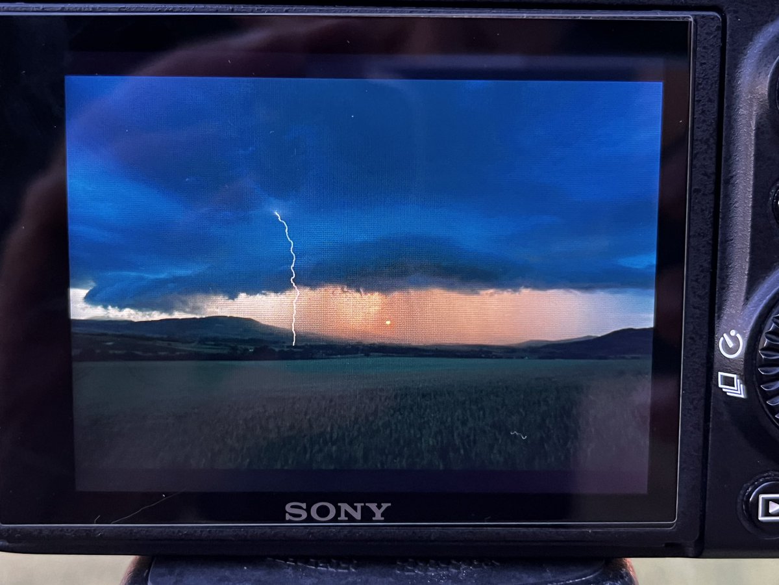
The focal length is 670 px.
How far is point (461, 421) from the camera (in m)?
0.07
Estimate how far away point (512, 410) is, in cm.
7.0
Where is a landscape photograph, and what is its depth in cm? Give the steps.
Pixel: (361, 273)
Endpoints: (71, 268), (650, 277)
Size in the image = sqrt((650 - 71)^2 + (277 - 268)^2) = 579 px
Physical size ≈ 6.0 cm
Distance = focal length * physical size / size in the image = 670 * 6.0 / 579 = 6.9 cm
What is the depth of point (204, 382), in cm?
7.0
